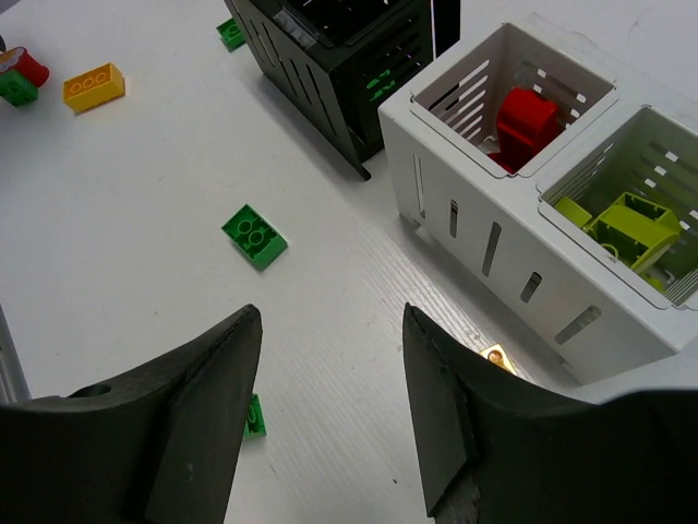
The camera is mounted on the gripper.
Input: If a person looks straight into the lens, is the yellow brick at pixel (98, 86) on their left side relative to the green lego at pixel (253, 235)?
Output: no
Input: Loading items starting from the right side of the image, is the green lego at pixel (253, 235) loaded before or after the yellow brick at pixel (98, 86)?
Output: before
